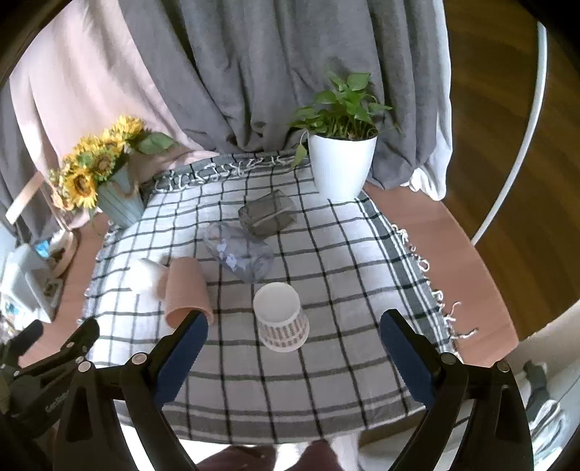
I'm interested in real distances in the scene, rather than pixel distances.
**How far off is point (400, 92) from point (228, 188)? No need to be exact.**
46 centimetres.

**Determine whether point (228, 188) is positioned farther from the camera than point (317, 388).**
Yep.

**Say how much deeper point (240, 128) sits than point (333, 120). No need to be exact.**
12 centimetres.

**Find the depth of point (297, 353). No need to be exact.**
29 centimetres.

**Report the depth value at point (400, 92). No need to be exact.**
32 centimetres.

